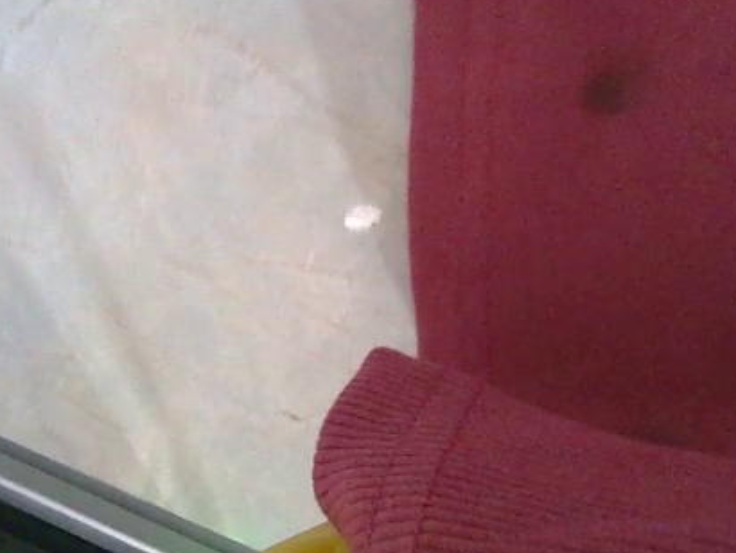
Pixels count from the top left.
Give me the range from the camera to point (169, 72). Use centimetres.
15.1
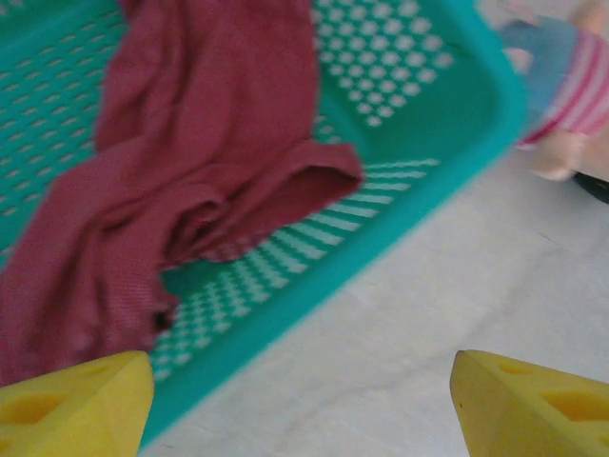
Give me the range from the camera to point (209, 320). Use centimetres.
17.2
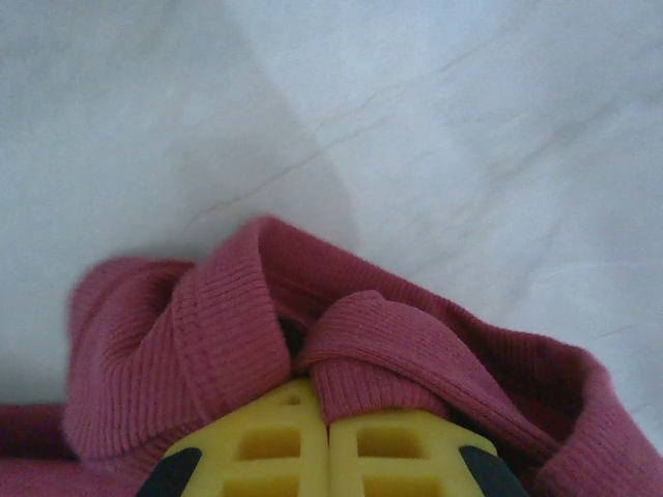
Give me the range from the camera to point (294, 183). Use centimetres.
12.1
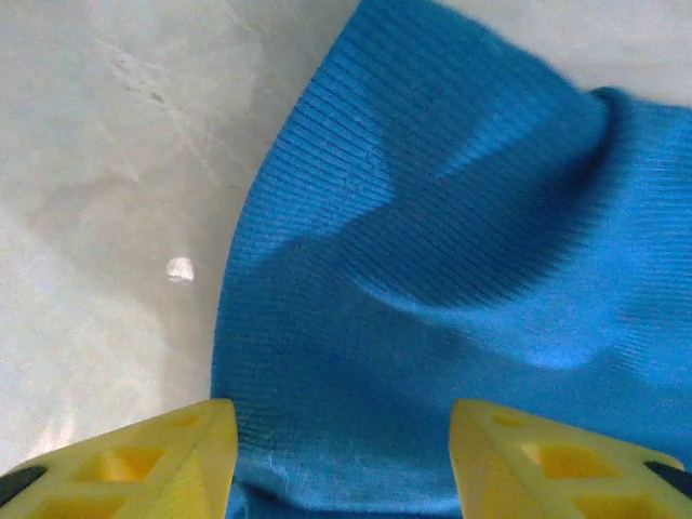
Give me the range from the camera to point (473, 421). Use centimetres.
7.8
